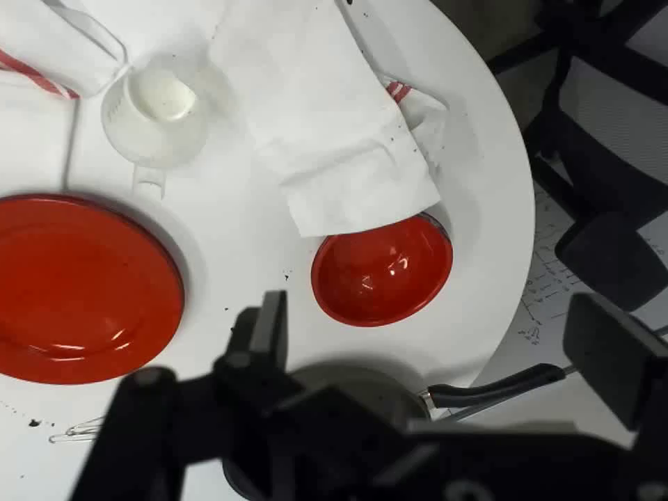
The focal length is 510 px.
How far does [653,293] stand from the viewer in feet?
2.563

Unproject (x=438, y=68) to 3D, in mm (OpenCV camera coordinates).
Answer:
(104, -182, 511)

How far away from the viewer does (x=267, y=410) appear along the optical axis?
9.8 cm

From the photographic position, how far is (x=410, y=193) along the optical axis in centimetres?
49.9

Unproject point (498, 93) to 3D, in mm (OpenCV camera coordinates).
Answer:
(173, -165, 538)

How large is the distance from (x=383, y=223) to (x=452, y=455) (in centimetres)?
43.7

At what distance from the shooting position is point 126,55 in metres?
0.451

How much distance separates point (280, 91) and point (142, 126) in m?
0.135

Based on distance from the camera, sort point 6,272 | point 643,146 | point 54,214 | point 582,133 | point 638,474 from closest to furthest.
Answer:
point 638,474, point 54,214, point 6,272, point 643,146, point 582,133

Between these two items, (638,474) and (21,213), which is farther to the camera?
(21,213)

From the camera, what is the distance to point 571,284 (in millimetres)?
1207

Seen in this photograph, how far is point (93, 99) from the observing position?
466 millimetres

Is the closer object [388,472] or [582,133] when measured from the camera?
[388,472]

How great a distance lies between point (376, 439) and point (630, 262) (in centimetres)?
77.0

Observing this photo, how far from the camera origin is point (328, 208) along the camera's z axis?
0.498m

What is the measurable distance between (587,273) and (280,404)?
73.5 cm

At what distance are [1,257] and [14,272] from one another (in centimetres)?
2.2

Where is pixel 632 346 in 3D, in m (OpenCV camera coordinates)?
(0.075, 0.024, 0.129)

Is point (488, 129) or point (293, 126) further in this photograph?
point (488, 129)

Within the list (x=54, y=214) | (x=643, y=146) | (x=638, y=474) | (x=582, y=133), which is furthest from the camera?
(x=582, y=133)

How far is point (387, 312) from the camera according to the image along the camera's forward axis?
0.617 meters

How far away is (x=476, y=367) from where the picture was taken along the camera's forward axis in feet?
2.612
